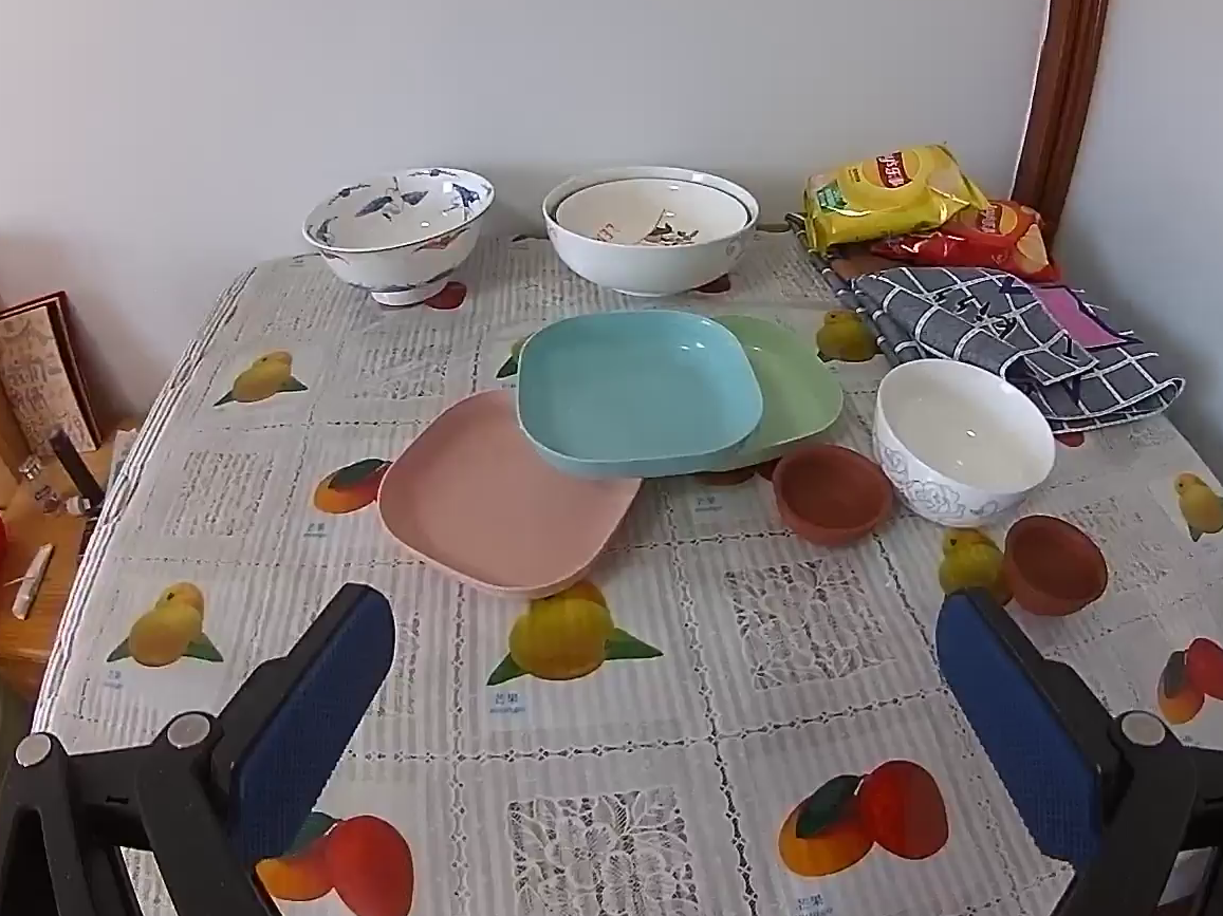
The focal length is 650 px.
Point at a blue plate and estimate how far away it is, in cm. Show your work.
Position in the image: (638, 391)
Edge pixels: (517, 393), (761, 393)
Span in pixels = 761 - 517 = 244 px
Real span: about 14.6 cm
Depth = focal length * real span / span in pixels = 650 * 14.6 / 244 = 38.9 cm
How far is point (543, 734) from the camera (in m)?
0.276
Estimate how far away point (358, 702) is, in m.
0.087
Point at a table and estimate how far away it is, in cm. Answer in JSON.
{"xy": [615, 856], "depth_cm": 23.3}
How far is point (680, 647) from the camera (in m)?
0.320
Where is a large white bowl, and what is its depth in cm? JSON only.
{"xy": [649, 227], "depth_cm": 64.6}
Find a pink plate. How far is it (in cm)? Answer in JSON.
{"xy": [499, 507], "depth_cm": 37.5}
